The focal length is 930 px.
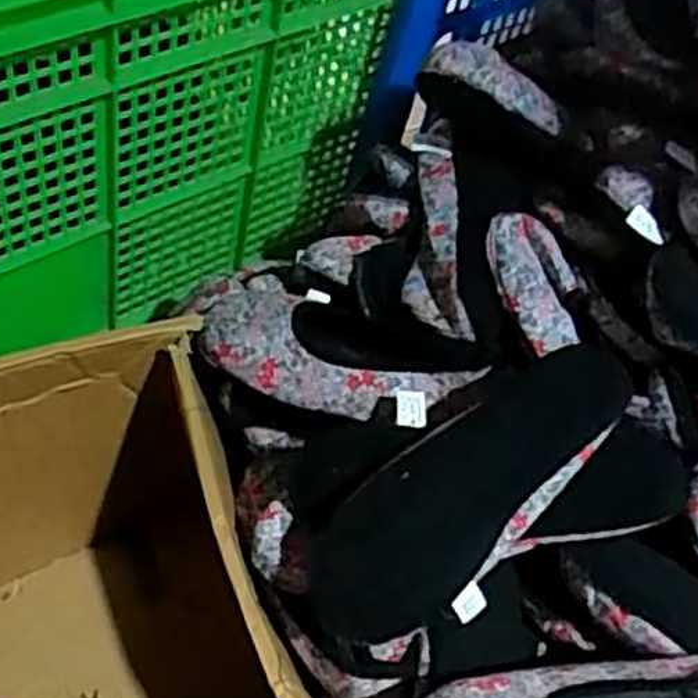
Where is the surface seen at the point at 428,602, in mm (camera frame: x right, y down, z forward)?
(47, 161, 596)

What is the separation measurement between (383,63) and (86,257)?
33.3 centimetres

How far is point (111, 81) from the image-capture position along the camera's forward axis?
698mm

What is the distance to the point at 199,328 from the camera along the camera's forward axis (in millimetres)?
745

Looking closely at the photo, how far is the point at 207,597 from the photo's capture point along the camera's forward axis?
0.906 meters

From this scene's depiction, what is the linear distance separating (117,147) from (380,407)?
302 mm

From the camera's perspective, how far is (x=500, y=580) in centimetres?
69.0

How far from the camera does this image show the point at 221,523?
65.4cm

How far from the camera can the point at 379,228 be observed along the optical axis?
2.748 ft

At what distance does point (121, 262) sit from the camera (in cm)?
84.6

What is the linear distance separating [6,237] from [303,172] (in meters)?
0.347

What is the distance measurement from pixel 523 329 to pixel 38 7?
1.420ft

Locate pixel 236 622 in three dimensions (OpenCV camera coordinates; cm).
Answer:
(-11.3, 27.1, 90.0)

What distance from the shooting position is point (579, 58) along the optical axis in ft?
2.813

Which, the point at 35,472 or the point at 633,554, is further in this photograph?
the point at 35,472

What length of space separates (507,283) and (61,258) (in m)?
0.372

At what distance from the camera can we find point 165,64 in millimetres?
729

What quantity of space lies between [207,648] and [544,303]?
0.457 metres

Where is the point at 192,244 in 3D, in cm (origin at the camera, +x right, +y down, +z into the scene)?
(-15.7, -10.2, 90.6)
